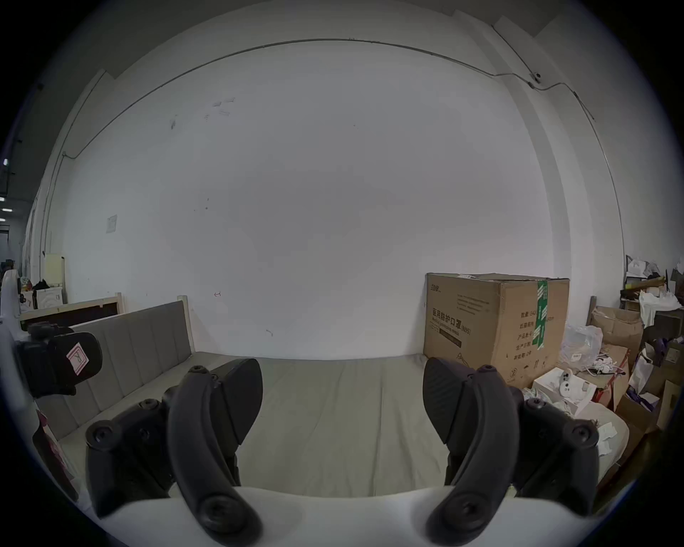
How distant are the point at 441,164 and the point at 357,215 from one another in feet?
2.199

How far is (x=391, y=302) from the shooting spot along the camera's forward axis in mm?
1112

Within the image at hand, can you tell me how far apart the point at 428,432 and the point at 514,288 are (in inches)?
22.04

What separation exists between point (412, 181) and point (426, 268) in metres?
0.528

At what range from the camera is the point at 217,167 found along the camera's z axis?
1.045m

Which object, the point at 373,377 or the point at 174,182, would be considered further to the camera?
the point at 174,182

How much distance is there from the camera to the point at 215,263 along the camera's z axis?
1.076 metres

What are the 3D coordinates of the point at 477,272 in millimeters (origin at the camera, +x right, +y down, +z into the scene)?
(876, -11, 1116)

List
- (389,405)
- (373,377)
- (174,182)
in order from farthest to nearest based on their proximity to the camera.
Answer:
(174,182) → (373,377) → (389,405)

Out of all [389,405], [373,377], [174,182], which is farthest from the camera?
[174,182]

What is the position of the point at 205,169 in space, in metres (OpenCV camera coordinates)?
(-0.918, -0.701, 1.042)

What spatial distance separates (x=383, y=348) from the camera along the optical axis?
1.123 m

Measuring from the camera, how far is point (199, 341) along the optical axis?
3.586 feet

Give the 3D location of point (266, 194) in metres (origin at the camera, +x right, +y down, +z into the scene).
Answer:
(-0.436, -0.462, 1.065)

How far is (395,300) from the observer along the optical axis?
3.650ft

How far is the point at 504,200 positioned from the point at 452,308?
980 mm

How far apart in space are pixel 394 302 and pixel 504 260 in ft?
2.834

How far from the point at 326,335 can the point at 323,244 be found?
0.509m

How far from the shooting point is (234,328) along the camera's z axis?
1097 millimetres

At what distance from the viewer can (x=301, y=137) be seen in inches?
41.41

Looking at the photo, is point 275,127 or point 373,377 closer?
point 373,377

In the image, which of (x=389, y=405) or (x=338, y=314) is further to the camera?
(x=338, y=314)

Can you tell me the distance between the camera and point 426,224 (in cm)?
109.4
